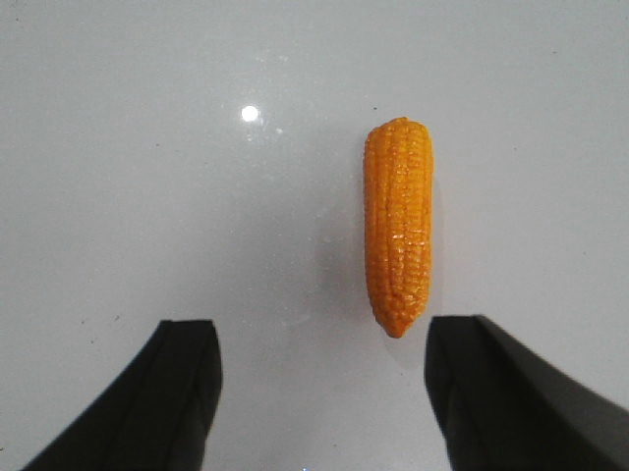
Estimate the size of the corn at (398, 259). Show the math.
Physical span: about 13.5 cm
Edge pixels: (398, 118), (398, 337)
Span in the image = 337 - 118 = 219 px
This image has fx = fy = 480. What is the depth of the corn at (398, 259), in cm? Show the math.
Depth = focal length * physical span / span in the image = 480 * 13.5 / 219 = 29.6 cm
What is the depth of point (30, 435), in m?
0.31
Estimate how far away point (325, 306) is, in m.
0.32
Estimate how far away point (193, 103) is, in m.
0.37
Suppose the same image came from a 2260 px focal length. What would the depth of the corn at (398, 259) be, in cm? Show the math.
Depth = focal length * physical span / span in the image = 2260 * 13.5 / 219 = 139.3 cm
